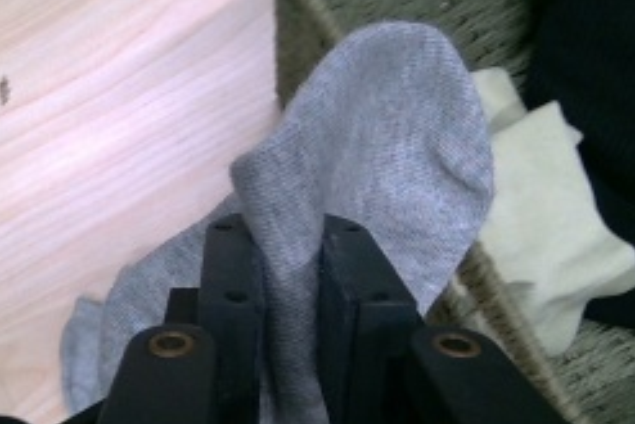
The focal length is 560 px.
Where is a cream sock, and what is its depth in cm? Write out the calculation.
Pixel: (543, 229)
Edge pixels: (473, 77), (587, 305)
Size in pixels = √((587 - 473)² + (305 - 77)²) = 255 px
True size ≈ 12.2 cm
Depth = focal length × true size / size in pixels = 560 × 12.2 / 255 = 26.8 cm
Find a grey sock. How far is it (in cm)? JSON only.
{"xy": [381, 119], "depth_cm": 13.3}
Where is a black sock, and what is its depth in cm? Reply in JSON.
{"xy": [626, 70], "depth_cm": 25.8}
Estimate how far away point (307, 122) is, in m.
0.10
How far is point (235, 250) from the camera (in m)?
0.10
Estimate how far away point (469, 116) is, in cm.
12.9
